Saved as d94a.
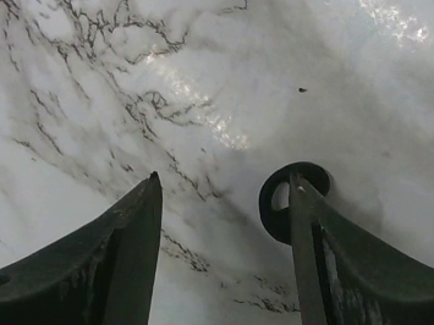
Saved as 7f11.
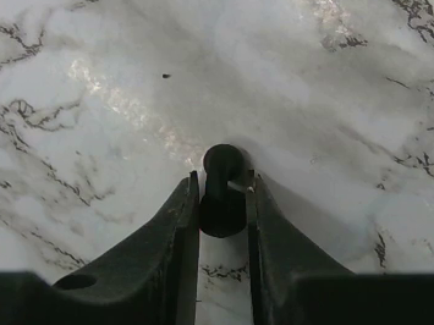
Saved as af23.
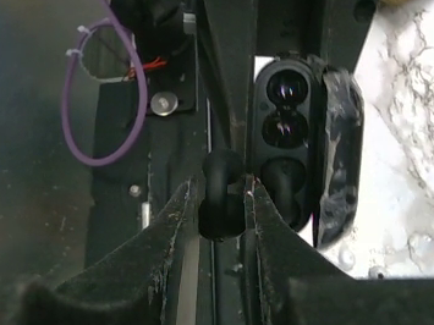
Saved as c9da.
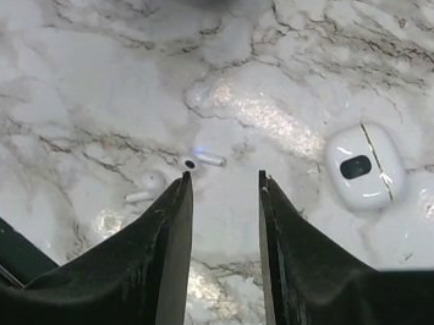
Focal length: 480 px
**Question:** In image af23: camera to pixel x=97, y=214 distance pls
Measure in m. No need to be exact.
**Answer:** 0.49

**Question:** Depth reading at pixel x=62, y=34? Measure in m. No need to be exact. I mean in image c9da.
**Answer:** 0.39

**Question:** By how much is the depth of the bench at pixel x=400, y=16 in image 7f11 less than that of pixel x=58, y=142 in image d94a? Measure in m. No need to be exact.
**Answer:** 0.07

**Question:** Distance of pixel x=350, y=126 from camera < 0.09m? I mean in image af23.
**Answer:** no

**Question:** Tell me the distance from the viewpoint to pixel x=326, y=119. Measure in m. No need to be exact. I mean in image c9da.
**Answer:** 0.32

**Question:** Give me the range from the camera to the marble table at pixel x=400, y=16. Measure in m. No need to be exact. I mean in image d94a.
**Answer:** 0.14

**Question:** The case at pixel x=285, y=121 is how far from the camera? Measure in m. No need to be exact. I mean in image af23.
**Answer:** 0.18

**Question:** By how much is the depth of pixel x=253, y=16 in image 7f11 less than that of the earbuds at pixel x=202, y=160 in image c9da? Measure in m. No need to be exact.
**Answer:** 0.20

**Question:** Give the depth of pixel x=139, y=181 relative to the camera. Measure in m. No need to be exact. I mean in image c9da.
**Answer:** 0.35

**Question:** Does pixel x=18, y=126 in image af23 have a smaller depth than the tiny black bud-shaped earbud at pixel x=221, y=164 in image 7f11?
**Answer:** no

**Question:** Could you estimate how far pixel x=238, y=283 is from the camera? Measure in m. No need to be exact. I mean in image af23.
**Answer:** 0.45

